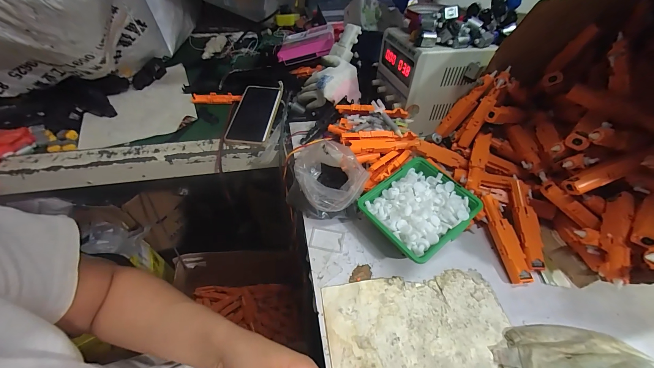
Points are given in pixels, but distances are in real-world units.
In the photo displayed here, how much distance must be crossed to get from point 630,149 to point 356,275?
1.149 feet

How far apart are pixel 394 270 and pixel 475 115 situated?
27.3 cm

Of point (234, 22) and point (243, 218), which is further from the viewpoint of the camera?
point (243, 218)

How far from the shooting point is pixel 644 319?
0.324 metres

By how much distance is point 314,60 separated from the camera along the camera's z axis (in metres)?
0.606

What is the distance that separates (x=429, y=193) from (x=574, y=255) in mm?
185

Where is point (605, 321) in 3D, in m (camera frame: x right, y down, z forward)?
(0.325, 0.160, 0.323)

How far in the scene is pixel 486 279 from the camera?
349 mm

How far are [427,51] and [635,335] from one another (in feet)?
1.384

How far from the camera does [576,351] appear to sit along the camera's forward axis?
28.6 cm

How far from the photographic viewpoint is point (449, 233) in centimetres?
33.0

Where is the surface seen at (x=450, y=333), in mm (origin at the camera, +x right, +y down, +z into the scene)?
(137, 166, 308)

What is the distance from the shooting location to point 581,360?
0.281m

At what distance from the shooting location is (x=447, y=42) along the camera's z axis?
0.395m

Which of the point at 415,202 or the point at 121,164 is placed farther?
the point at 121,164

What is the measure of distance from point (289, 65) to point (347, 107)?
0.242 metres

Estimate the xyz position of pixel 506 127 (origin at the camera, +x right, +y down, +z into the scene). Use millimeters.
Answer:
(295, -93, 455)

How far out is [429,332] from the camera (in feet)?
1.009

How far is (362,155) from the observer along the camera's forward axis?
1.407ft

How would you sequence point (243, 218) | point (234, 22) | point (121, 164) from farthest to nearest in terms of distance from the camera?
1. point (243, 218)
2. point (234, 22)
3. point (121, 164)

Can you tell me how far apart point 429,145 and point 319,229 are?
0.231 m

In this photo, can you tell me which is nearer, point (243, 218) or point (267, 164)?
point (267, 164)

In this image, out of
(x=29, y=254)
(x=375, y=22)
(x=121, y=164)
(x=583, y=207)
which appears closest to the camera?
(x=29, y=254)
